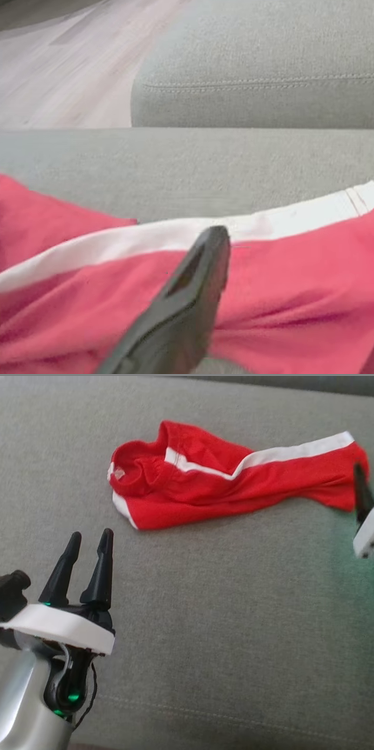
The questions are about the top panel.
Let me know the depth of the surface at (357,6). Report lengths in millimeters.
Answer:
Its depth is about 475mm.
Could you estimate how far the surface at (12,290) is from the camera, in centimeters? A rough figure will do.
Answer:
22cm, roughly.
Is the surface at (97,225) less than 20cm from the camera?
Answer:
No.
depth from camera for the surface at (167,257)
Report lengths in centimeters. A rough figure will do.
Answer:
It's 22cm away.
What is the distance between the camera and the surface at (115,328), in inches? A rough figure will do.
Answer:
Its depth is about 8in.
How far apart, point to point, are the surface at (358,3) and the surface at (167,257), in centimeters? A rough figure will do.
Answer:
Best guess: 41cm.
